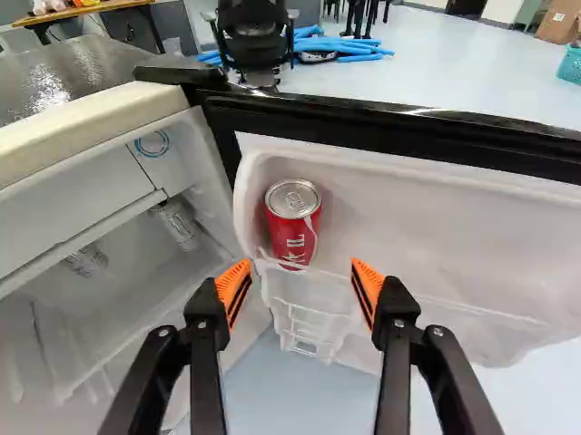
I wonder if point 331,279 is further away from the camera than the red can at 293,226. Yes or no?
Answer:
Yes.
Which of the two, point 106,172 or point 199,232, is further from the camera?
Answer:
Point 199,232.
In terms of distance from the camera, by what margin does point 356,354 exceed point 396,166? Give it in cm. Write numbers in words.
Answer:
Forty-seven centimetres.
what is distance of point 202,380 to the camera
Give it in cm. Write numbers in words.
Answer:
Nine centimetres.
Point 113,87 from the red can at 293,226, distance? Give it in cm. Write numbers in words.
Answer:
Twenty-one centimetres.
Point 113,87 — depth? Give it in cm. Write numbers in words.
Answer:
Nineteen centimetres.
